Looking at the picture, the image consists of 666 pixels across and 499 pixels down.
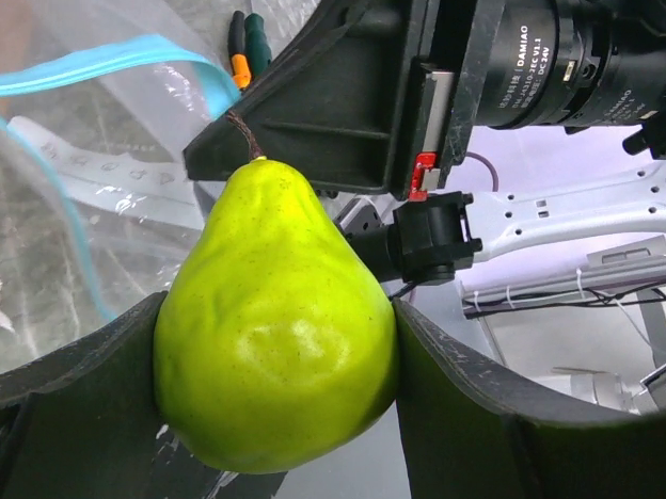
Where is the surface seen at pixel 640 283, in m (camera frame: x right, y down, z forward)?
(0.456, 0.050, 0.708)

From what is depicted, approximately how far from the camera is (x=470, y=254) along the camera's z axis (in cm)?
44.0

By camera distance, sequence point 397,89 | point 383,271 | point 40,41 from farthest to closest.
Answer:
point 383,271 → point 40,41 → point 397,89

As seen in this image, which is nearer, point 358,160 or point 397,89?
point 397,89

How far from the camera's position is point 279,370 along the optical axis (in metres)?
0.103

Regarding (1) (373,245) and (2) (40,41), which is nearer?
(2) (40,41)

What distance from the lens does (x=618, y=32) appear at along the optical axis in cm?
18.0

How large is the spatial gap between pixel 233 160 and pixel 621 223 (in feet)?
1.260

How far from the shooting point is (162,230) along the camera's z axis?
0.348m

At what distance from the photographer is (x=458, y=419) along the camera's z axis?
0.262 ft

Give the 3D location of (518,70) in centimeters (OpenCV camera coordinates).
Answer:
(6.7, -6.5, 17.2)

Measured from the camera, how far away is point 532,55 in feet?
0.561

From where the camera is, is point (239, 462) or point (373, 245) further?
point (373, 245)

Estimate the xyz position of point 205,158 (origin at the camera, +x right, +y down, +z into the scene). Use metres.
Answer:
(-0.050, -0.035, 0.177)

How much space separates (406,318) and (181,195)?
11.57 inches

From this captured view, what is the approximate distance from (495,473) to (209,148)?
0.487 ft

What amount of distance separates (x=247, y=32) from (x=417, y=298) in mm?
415

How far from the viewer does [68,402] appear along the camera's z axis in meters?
0.072

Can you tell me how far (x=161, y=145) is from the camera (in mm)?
365

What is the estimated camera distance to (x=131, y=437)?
99mm

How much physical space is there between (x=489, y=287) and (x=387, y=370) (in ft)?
2.425

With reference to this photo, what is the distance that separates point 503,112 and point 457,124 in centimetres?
3.2

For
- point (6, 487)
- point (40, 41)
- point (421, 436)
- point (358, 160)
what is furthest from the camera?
point (40, 41)
